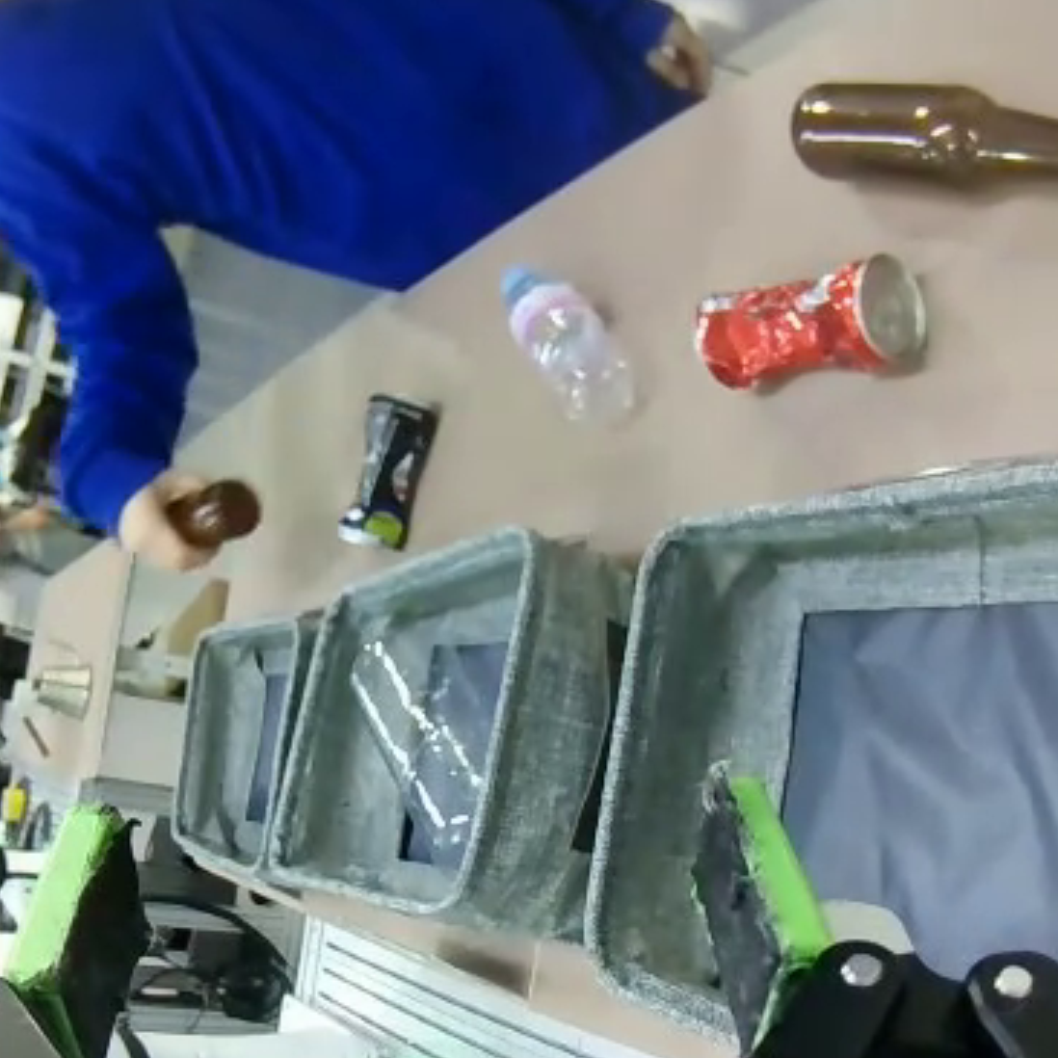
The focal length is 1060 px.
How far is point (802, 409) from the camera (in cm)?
52.9
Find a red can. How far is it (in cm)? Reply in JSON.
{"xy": [857, 319], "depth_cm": 44.3}
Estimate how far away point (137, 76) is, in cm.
78.2
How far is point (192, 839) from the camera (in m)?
1.02
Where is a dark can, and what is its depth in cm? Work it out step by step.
Pixel: (400, 429)
Edges: (370, 544), (405, 404)
Size in the image = √((405 − 370)² + (544 − 404)²) = 144 px
Actual size ≈ 12.2 cm
Distance = focal length × actual size / size in the image = 1060 × 12.2 / 144 = 89.8 cm
